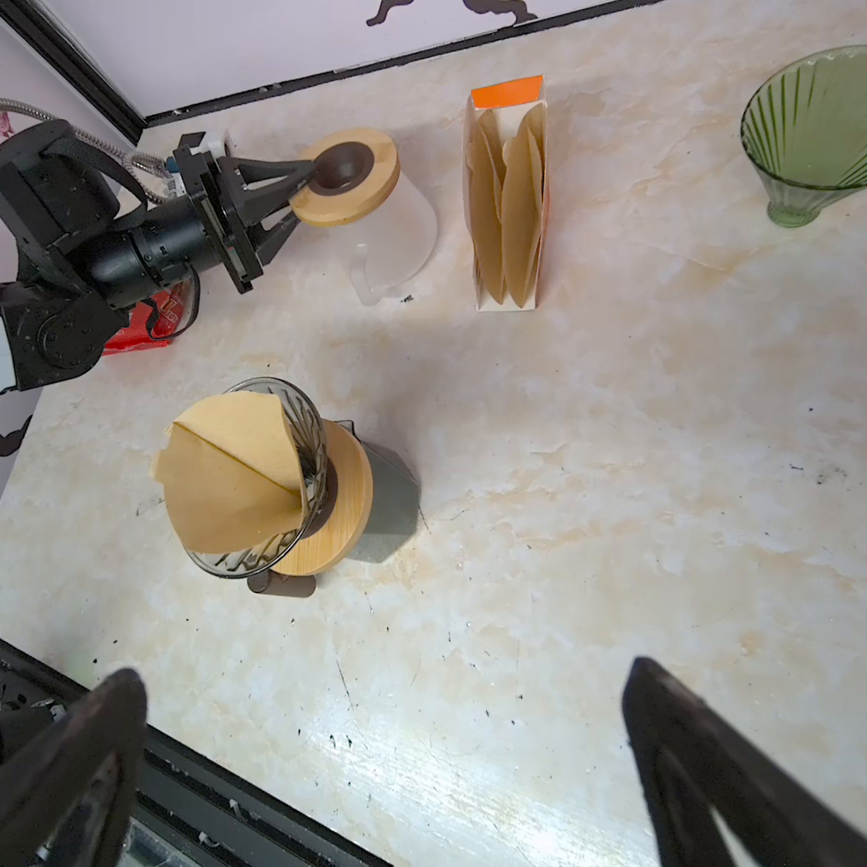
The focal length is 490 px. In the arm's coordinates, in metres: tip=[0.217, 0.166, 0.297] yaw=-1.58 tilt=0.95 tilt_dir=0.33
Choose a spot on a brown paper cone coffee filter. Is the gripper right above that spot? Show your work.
Brown paper cone coffee filter: pixel (226, 464)
Where the gripper would land: (553, 648)
Error right in the image: about -0.165 m
Error up in the image: about 0.102 m
Image right, in the arm's axes = (cos(yaw), sin(yaw)) = (cos(-1.58), sin(-1.58)) = (-0.009, -1.000)
Image up, in the arm's axes = (-sin(yaw), cos(yaw)) = (1.000, -0.009)
Move = error right * image right + error up * image up = -0.165 * (-0.009, -1.000) + 0.102 * (1.000, -0.009) = (0.103, 0.164) m
Goal = tip + move = (0.217, 0.166) + (0.103, 0.164) = (0.320, 0.330) m
Distance to move = sqrt(0.103^2 + 0.164^2) = 0.194 m
Lined up (within 0.02 m)? 0.194 >= 0.02, so no
